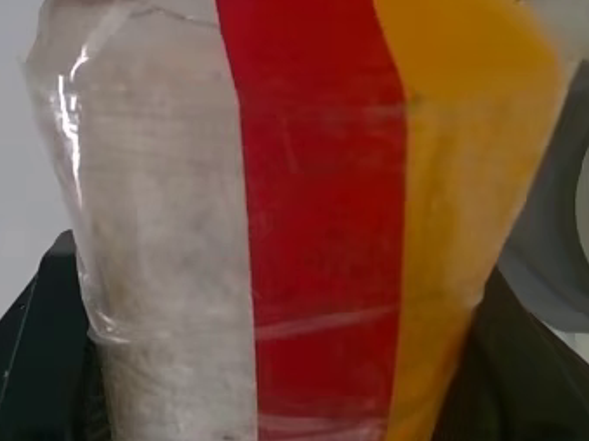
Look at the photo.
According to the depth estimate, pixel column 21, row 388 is 5.9 cm from the camera.
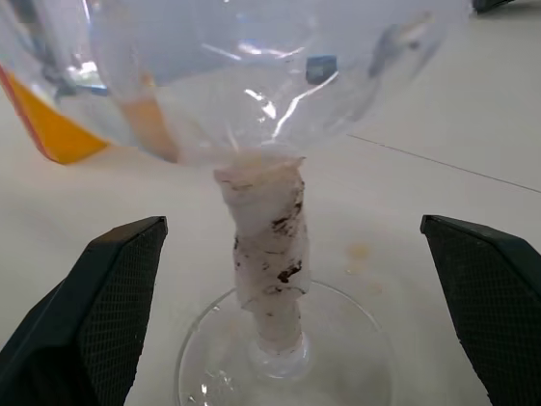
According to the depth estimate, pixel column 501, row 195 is 18.2 cm from the camera.
